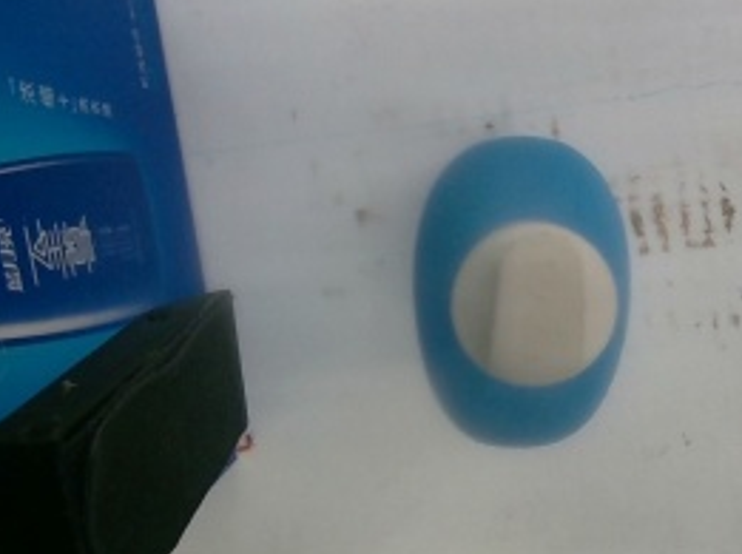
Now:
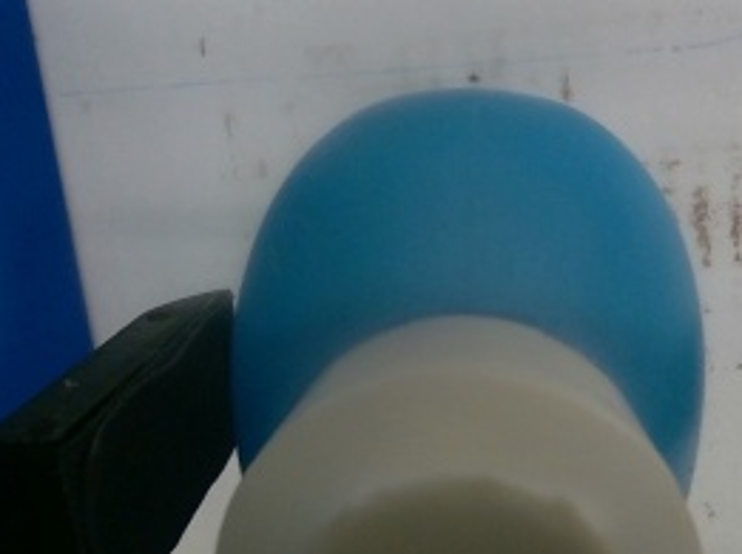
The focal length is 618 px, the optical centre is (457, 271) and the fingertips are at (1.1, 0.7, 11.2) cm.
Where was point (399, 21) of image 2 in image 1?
[434, 89]
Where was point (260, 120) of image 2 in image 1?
[337, 165]
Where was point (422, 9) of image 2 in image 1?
[450, 80]
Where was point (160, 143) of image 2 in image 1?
[264, 185]
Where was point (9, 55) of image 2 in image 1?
[164, 128]
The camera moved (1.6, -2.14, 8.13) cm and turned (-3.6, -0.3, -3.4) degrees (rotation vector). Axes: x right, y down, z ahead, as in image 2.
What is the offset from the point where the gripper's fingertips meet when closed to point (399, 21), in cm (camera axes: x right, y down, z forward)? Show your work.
In image 1: (434, 89)
Lens distortion: small
With the camera's turn undone = (434, 89) rotated by (3.6, 0.3, 3.4) degrees = (449, 45)
Disparity in x = 449 - 399 = 50 px
Pixels from centre = 449 - 457 = -8 px
Depth = (focal length · move right - pixels from centre · move ahead) / disparity = (618 · 1.6 - (-8) · 8.13) / 50 = (988.8 - (-65.04)) / 50 = 1053.84 / 50 = 21.1 cm
Right of the camera = (x - centre x) · depth / focal length = (399 - 457) · 21.1 / 618 = -2.0 cm
Down from the camera = (y - centre y) · depth / focal length = (21 - 271) · 21.1 / 618 = -8.5 cm
Offset = (right, down, depth) - fingertips = (-2.0, -8.5, 21.1) - (1.1, 0.7, 11.2) = (-3.1, -9.2, 9.9) cm
Between the fingers? no
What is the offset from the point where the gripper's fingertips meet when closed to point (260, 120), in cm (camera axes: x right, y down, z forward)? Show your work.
In image 1: (337, 165)
Lens distortion: small
With the camera's turn undone = (337, 165) rotated by (3.6, 0.3, 3.4) degrees = (347, 118)
Disparity in x = 347 - 260 = 87 px
Pixels from centre = 347 - 457 = -110 px
Depth = (focal length · move right - pixels from centre · move ahead) / disparity = (618 · 1.6 - (-110) · 8.13) / 87 = (988.8 - (-894.3)) / 87 = 1883.1 / 87 = 21.6 cm
Right of the camera = (x - centre x) · depth / focal length = (260 - 457) · 21.6 / 618 = -6.9 cm
Down from the camera = (y - centre y) · depth / focal length = (120 - 271) · 21.6 / 618 = -5.3 cm
Offset = (right, down, depth) - fingertips = (-6.9, -5.3, 21.6) - (1.1, 0.7, 11.2) = (-8.0, -6.0, 10.4) cm
Between the fingers? no
